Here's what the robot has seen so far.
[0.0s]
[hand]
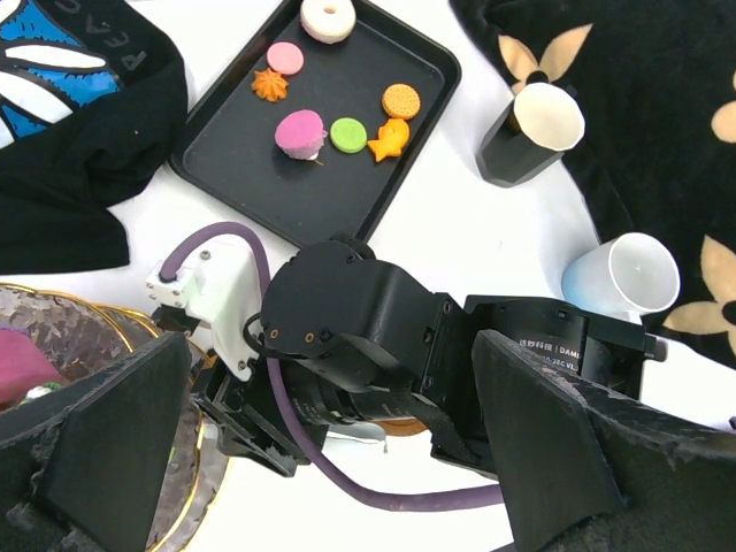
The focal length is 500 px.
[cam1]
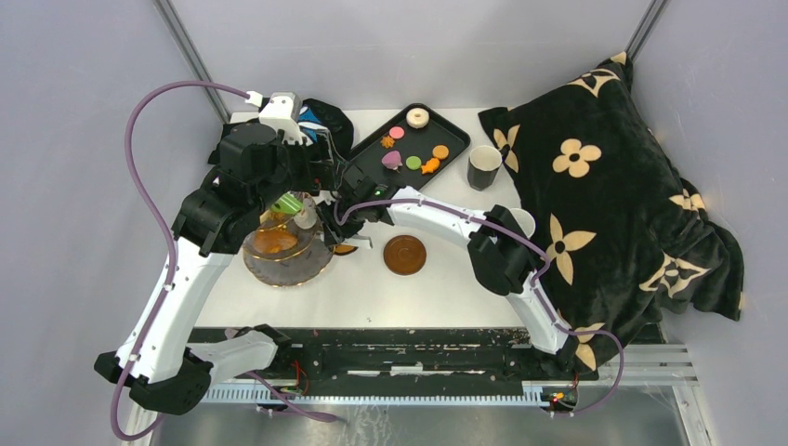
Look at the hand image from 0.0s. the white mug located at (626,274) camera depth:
0.58 metres
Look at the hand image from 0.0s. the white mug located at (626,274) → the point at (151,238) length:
0.52 metres
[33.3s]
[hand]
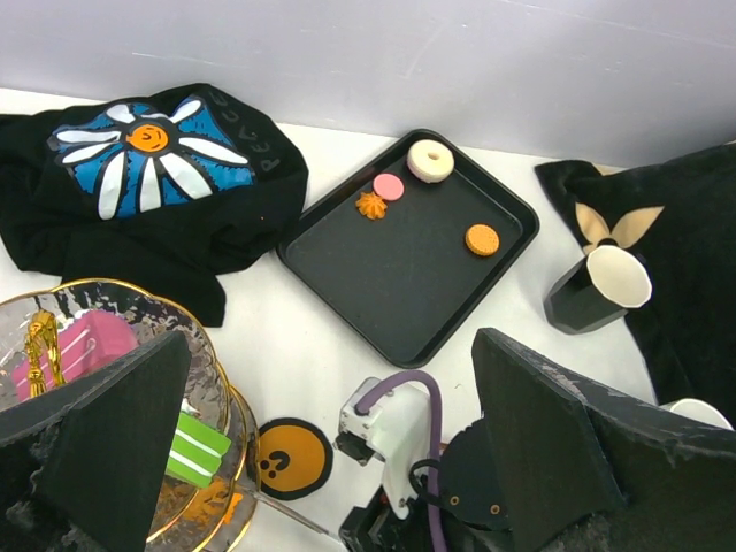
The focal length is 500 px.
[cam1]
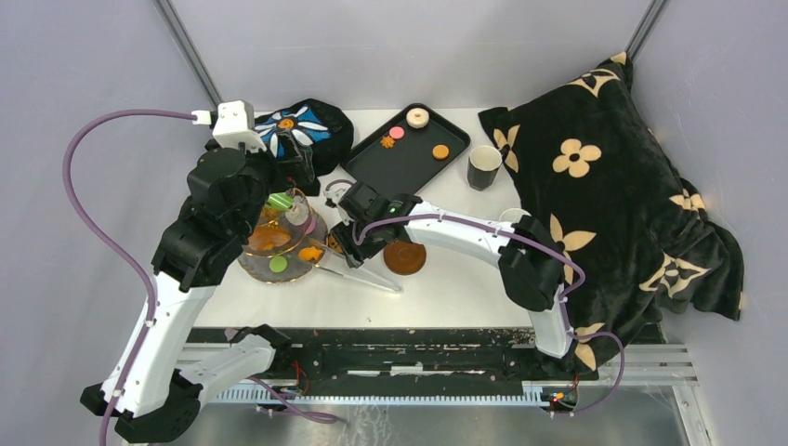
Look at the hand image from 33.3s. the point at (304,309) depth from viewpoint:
0.59 metres
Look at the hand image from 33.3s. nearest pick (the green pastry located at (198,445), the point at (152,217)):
The green pastry located at (198,445)
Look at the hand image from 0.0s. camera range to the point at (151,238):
0.50 metres
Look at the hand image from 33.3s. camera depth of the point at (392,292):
0.64 metres
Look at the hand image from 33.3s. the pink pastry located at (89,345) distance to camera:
0.26 metres
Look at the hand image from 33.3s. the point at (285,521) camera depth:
0.48 metres
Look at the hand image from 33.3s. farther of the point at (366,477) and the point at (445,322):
The point at (445,322)
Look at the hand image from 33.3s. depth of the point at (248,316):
0.57 metres
